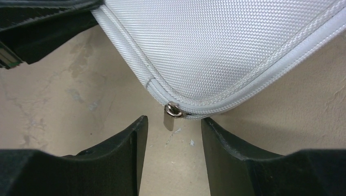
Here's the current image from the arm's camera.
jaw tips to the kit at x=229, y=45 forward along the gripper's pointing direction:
0.012 m
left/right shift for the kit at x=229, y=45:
Right 0.033 m
